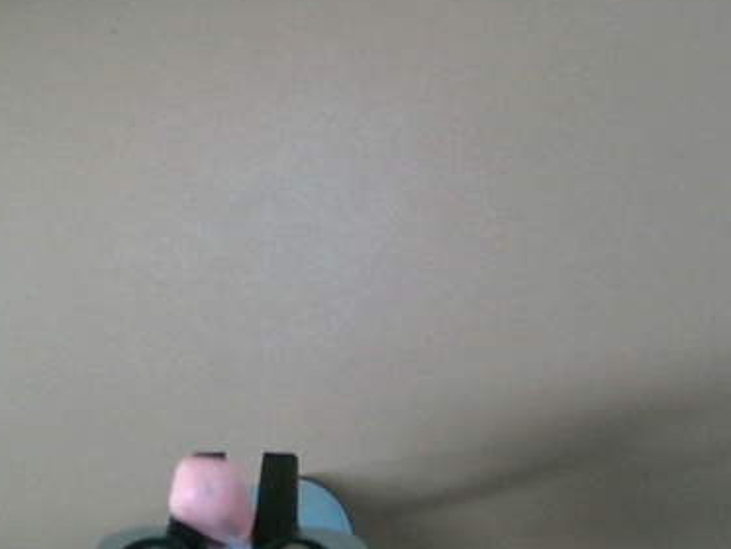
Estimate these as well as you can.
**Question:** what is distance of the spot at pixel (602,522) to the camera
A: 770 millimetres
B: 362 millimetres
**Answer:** B

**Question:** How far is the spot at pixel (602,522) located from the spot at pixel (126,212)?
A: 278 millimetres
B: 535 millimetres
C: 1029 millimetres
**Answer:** A

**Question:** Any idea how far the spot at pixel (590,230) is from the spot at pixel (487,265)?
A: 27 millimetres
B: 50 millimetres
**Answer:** B

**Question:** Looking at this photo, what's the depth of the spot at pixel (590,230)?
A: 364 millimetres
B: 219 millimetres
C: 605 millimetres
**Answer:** A

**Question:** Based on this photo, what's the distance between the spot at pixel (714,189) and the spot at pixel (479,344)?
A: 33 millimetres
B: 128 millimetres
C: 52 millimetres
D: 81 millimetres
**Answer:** B

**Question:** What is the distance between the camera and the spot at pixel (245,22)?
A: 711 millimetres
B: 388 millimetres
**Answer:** B

